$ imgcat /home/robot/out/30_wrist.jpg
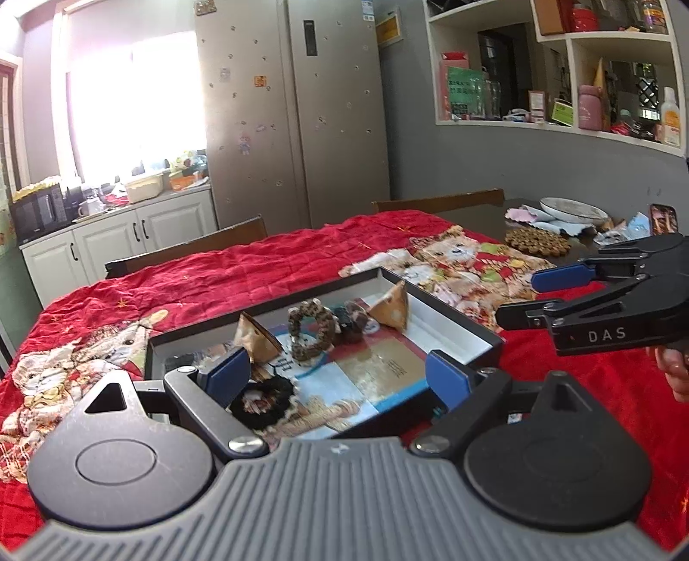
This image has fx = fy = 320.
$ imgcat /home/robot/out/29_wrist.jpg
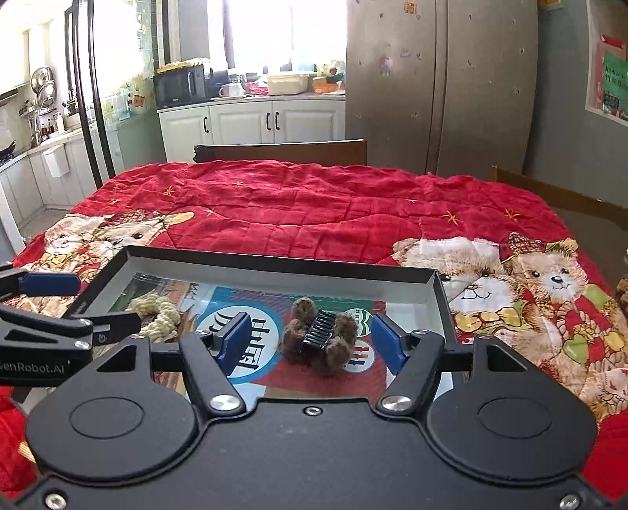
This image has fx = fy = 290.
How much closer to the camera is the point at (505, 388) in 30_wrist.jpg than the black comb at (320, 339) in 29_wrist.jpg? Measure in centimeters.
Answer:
10.6
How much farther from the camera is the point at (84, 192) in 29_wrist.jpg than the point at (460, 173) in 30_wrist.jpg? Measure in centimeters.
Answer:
78.2
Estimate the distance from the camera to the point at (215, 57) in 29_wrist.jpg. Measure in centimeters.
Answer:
180.4
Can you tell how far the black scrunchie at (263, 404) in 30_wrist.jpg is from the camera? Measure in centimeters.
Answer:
25.2
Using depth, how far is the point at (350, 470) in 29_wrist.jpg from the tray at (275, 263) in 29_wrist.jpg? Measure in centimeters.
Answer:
22.5
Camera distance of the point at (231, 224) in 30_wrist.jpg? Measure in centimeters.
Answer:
142.9
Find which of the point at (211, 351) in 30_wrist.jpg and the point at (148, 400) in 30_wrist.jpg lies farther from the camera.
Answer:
point at (211, 351) in 30_wrist.jpg
